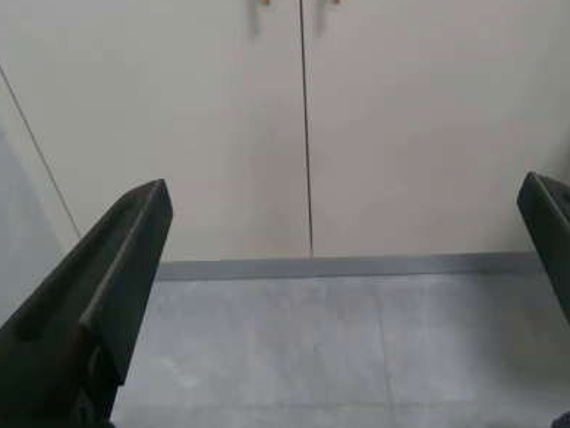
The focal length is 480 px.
Q1. Could you estimate how far the cabinet doors at column 431, row 91 is from the camera?
A. 66.7 centimeters B. 145.7 centimeters
A1. A

Q2. depth from camera for the floor at column 328, row 355
A. 87.0 centimeters B. 156.5 centimeters
A2. A

Q3. Find the real distance, not the image one, between the floor at column 328, row 355 and the cabinet doors at column 431, row 91.
A. 28.1 centimeters B. 49.8 centimeters
A3. B

Q4. i need the depth for the spot at column 509, row 132
A. 70.5 centimeters B. 141.2 centimeters
A4. A

Q5. how much behind the spot at column 375, row 355 is the spot at column 216, row 286
A. 25.7 centimeters B. 16.5 centimeters C. 10.6 centimeters
A5. B

Q6. Distance of the spot at column 301, row 153 from the lens?
A. 129.4 centimeters B. 74.8 centimeters
A6. B

Q7. What's the as-the-crow-flies distance from the spot at column 216, row 286 to the spot at column 317, row 425?
A. 21.0 centimeters B. 37.6 centimeters
A7. B

